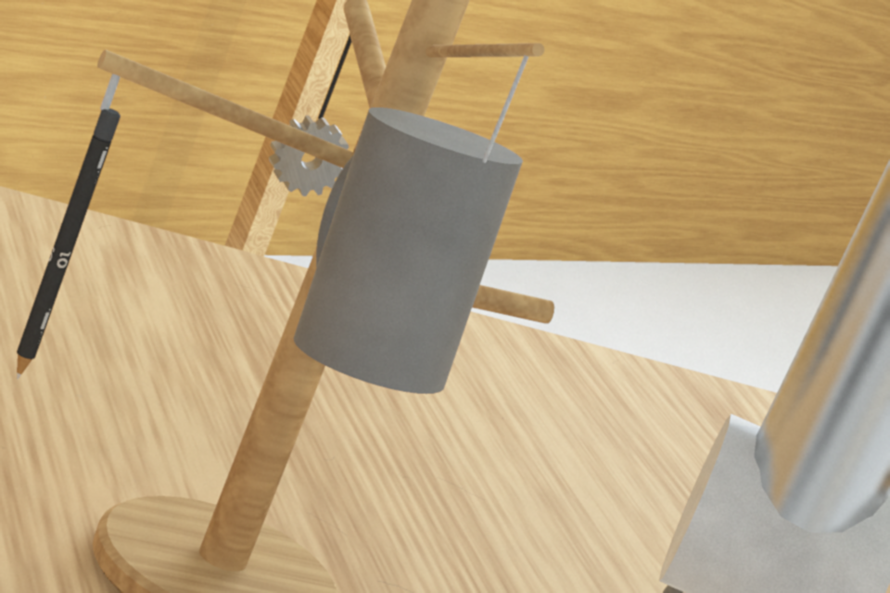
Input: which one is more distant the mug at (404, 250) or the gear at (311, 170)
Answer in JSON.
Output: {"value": "gear"}
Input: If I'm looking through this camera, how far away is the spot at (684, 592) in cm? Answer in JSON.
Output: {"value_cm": 98.7}
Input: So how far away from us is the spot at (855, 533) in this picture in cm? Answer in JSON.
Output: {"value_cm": 94.0}
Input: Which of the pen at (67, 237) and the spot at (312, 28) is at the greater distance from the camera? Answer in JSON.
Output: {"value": "spot at (312, 28)"}
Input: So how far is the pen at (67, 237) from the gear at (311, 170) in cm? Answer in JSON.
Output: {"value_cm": 15.0}
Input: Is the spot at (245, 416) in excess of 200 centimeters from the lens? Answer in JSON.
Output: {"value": false}
